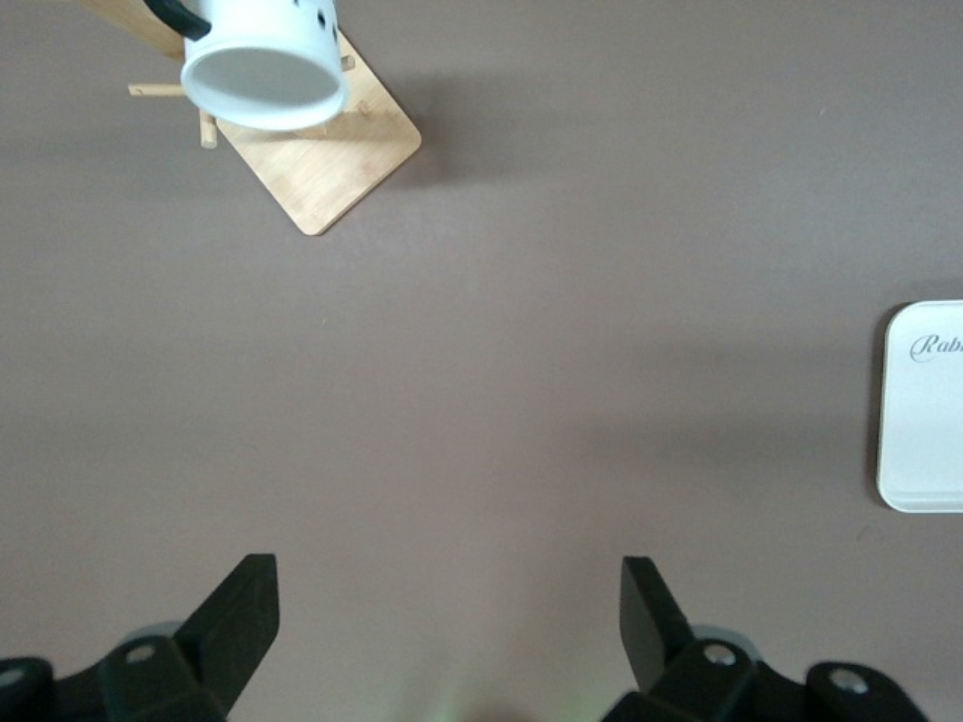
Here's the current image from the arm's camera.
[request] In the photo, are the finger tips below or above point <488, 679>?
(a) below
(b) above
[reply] (b) above
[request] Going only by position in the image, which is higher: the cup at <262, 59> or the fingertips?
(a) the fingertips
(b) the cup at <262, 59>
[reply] (b) the cup at <262, 59>
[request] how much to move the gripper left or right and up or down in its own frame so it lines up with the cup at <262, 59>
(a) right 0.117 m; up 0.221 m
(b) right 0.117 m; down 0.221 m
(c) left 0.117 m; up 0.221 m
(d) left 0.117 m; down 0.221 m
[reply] (c) left 0.117 m; up 0.221 m
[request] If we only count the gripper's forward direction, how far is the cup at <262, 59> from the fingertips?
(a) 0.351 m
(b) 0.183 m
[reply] (b) 0.183 m
